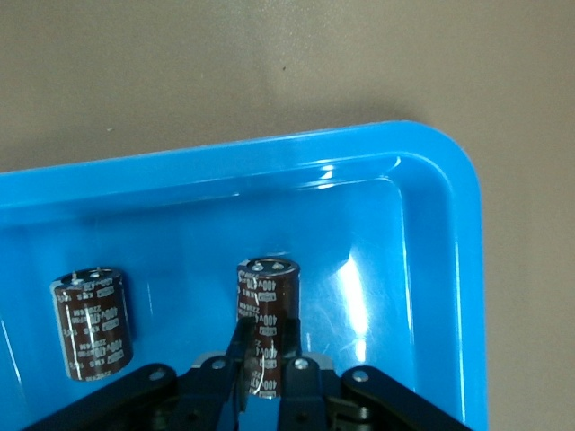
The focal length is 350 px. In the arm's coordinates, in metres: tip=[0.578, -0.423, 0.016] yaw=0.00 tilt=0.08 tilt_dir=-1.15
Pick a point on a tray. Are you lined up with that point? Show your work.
Tray: pixel (372, 206)
Going straight down, the gripper lands at: (268, 350)
Error right in the image ≈ 0.054 m
Error up in the image ≈ 0.065 m
Image right, in the arm's axes = (cos(yaw), sin(yaw)) = (cos(0.00), sin(0.00)) = (1.000, 0.000)
Image up, in the arm's axes = (-sin(yaw), cos(yaw)) = (0.000, 1.000)
Move = error right × image right + error up × image up = 0.054 × (1.000, 0.000) + 0.065 × (0.000, 1.000) = (0.054, 0.065) m
New position = tip + move = (0.578, -0.423) + (0.054, 0.065) = (0.632, -0.358) m
Distance to move = √(0.054² + 0.065²) = 0.085 m
Lined up (within 0.02 m)? 0.085 ≥ 0.02, so no
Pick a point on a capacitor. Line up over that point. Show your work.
Capacitor: pixel (88, 295)
Going straight down, the gripper lands at: (268, 350)
Error right in the image ≈ -0.081 m
Error up in the image ≈ 0.030 m
Image right, in the arm's axes = (cos(yaw), sin(yaw)) = (cos(0.00), sin(0.00)) = (1.000, 0.000)
Image up, in the arm's axes = (-sin(yaw), cos(yaw)) = (0.000, 1.000)
Move = error right × image right + error up × image up = -0.081 × (1.000, 0.000) + 0.030 × (0.000, 1.000) = (-0.081, 0.030) m
New position = tip + move = (0.578, -0.423) + (-0.081, 0.030) = (0.497, -0.393) m
Distance to move = √((-0.081)² + 0.030²) = 0.086 m
Lined up before moving (within 0.02 m)? 0.086 ≥ 0.02, so no
